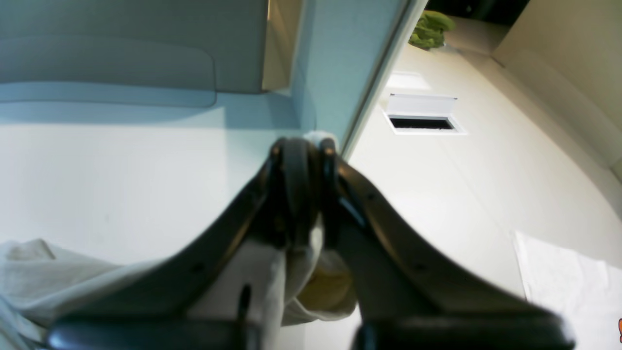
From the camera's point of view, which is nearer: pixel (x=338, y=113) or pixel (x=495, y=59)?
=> pixel (x=338, y=113)
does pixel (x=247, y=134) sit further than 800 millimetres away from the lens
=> no
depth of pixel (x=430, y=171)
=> approx. 599 millimetres
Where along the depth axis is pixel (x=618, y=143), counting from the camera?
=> approx. 802 millimetres
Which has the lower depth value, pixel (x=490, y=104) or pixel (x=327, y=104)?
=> pixel (x=327, y=104)
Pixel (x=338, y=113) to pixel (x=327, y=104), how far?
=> approx. 48 millimetres
